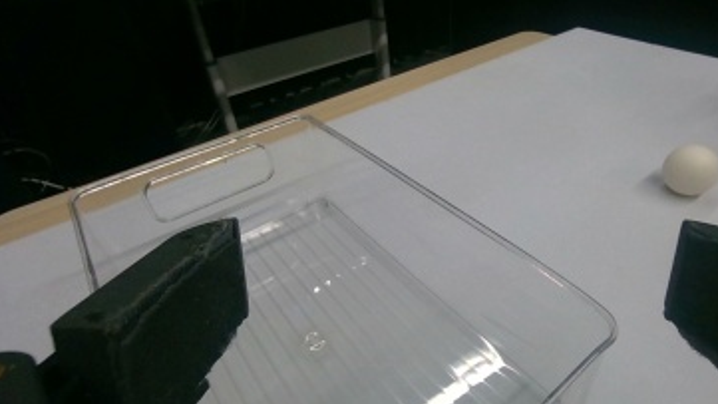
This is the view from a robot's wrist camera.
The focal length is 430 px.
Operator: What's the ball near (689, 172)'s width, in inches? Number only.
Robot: 1.7
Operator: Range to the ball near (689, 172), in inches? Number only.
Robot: 13.0
